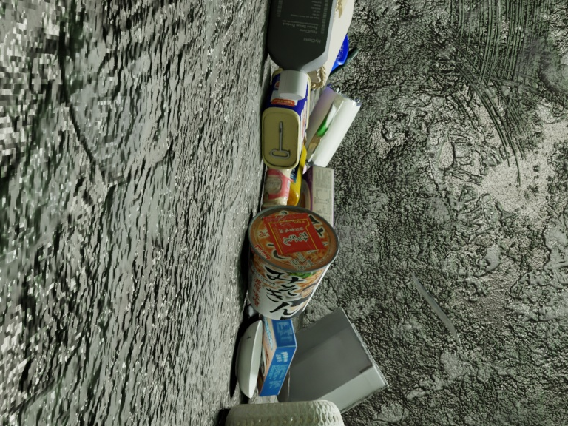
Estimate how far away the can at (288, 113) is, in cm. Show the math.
Edges: (289, 70), (277, 169)
Physical size ~ 14.1 cm
Size in the image = sqrt((289 - 277)**2 + (169 - 70)**2) = 100 px
Focal length ~ 680 px
Depth = focal length * physical size / size in the image = 680 * 14.1 / 100 = 95.9 cm
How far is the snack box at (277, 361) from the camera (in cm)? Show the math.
Edges: (280, 319), (274, 395)
Physical size ~ 11.3 cm
Size in the image = sqrt((280 - 274)**2 + (395 - 319)**2) = 76 px
Depth = focal length * physical size / size in the image = 680 * 11.3 / 76 = 101.1 cm
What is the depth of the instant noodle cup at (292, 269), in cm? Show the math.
Edges: (290, 206), (290, 318)
Physical size ~ 15.5 cm
Size in the image = 318 - 206 = 112 px
Depth = focal length * physical size / size in the image = 680 * 15.5 / 112 = 94.1 cm
